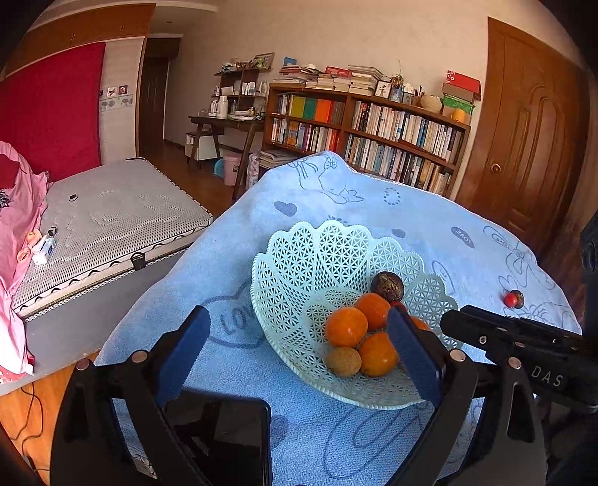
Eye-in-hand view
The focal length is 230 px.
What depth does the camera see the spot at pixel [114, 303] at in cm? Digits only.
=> 71.3
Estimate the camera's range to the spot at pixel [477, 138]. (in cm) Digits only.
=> 102.9
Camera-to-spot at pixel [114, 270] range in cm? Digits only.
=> 68.8
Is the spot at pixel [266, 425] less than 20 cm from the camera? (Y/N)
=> Y
